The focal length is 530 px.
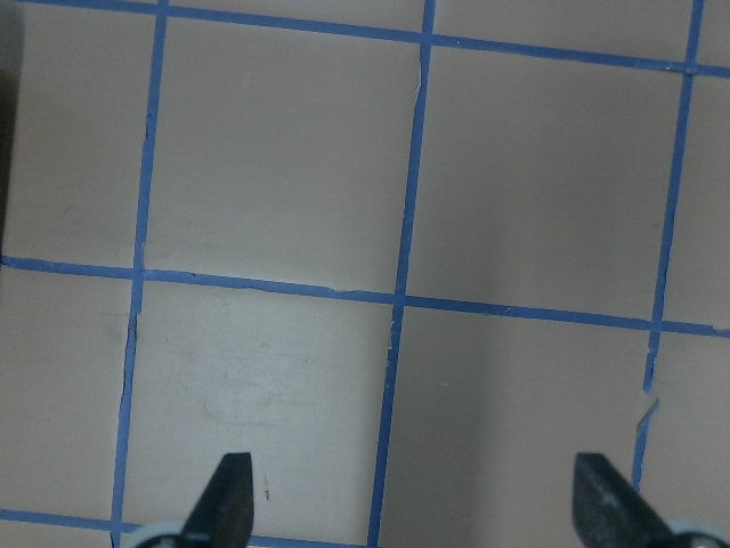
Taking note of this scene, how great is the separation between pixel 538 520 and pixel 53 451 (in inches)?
18.25

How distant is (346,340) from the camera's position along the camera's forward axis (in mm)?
488

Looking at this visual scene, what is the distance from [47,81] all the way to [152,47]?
3.80 inches

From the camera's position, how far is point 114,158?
0.47m

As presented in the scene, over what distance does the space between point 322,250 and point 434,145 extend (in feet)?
0.45

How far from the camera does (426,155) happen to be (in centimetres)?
47.3

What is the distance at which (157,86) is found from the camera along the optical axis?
1.523ft

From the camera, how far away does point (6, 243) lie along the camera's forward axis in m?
0.48

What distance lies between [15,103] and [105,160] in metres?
0.09

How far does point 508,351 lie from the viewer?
1.613 feet

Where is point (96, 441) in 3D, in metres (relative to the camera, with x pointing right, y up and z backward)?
(-0.258, -0.157, -0.494)

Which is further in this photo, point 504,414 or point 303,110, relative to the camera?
point 504,414

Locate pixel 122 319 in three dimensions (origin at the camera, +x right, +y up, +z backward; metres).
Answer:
(-0.229, -0.042, -0.484)

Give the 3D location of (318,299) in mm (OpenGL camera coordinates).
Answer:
(-50, -25, -484)

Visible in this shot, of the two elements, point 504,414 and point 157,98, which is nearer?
point 157,98

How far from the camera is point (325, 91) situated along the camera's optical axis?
46.7 cm

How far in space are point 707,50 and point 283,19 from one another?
1.215ft

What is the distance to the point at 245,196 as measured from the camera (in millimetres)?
475

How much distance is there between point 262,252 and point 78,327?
0.598ft

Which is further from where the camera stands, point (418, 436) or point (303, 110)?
point (418, 436)

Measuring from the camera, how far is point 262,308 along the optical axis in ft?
1.59
